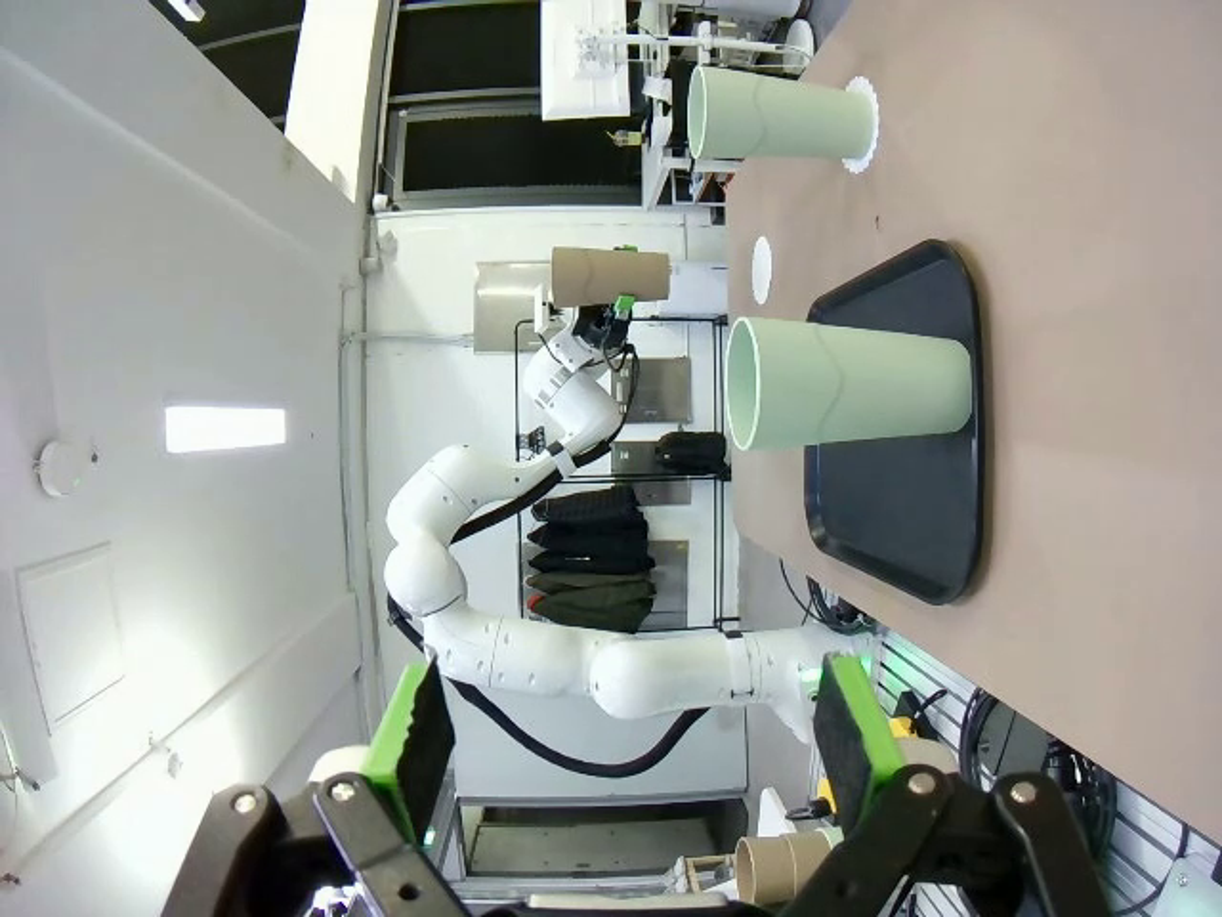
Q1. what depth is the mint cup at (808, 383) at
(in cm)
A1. 39.9 cm

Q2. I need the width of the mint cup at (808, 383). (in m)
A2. 0.070 m

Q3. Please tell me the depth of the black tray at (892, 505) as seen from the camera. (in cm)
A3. 55.2 cm

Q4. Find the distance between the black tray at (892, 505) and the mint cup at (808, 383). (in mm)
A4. 209 mm

